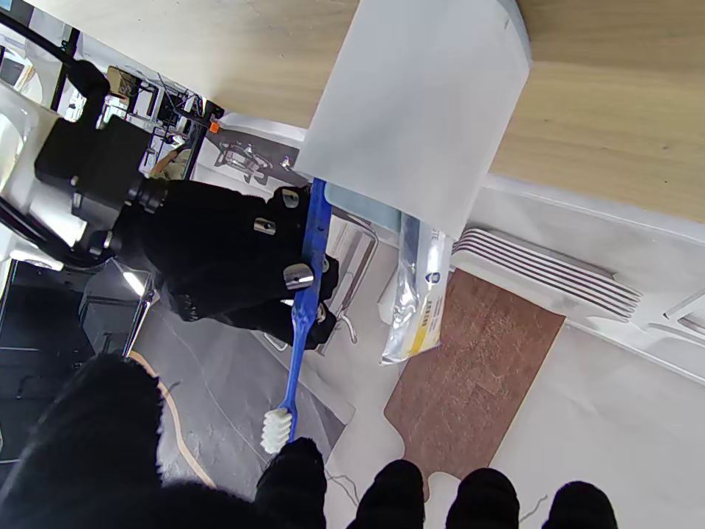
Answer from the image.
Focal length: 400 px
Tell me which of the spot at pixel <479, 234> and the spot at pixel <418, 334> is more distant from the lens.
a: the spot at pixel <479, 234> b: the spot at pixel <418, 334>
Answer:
a: the spot at pixel <479, 234>
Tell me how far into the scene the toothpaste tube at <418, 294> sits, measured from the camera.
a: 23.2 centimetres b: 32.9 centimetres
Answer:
a: 23.2 centimetres
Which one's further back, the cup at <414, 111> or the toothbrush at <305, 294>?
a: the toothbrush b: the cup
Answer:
a: the toothbrush
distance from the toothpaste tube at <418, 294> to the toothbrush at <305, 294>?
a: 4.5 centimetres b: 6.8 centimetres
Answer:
b: 6.8 centimetres
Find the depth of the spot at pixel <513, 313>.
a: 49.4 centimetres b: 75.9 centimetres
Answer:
a: 49.4 centimetres
